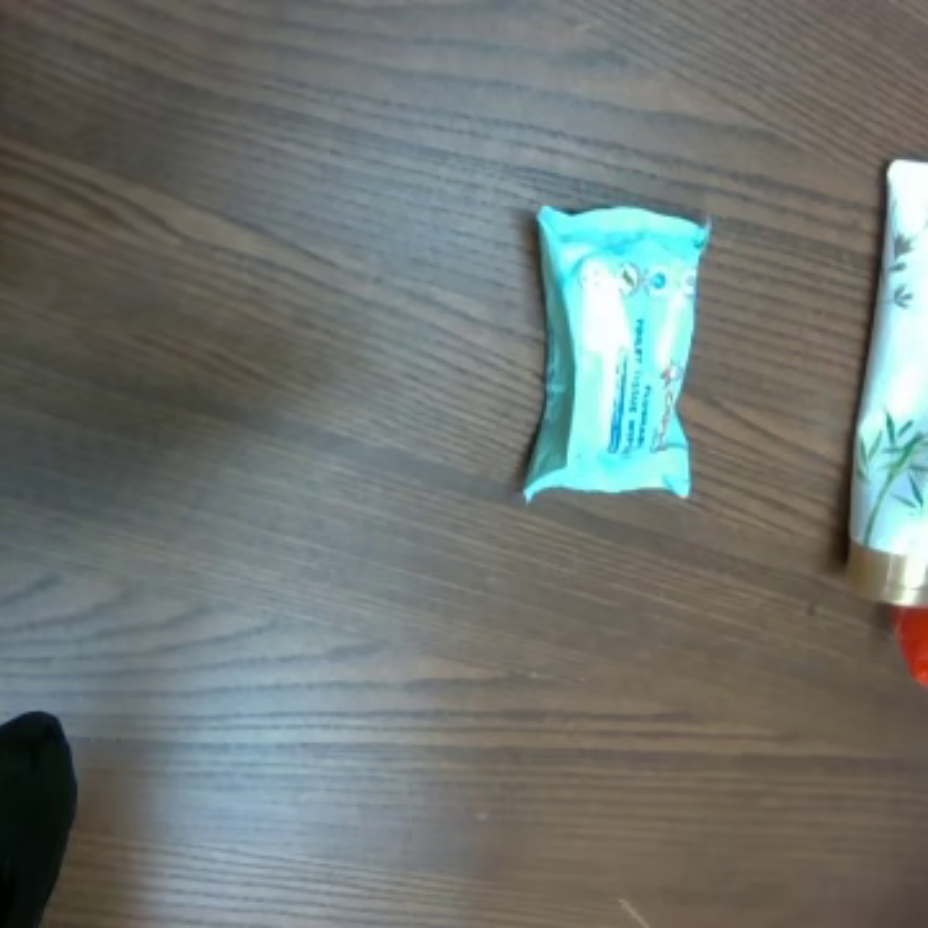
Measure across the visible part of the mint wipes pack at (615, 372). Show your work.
Actual size ≈ 12.3 cm
Endpoints: (609, 490), (624, 209)
Size in the image = √((624 - 609)² + (490 - 209)²) = 281 px
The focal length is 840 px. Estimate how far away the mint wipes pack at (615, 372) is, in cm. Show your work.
Depth = focal length · actual size / size in the image = 840 · 12.3 / 281 = 36.8 cm
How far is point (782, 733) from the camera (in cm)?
47.5
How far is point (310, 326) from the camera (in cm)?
34.8
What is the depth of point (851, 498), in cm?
43.4
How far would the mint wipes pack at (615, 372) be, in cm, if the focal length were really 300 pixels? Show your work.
Depth = focal length · actual size / size in the image = 300 · 12.3 / 281 = 13.1 cm
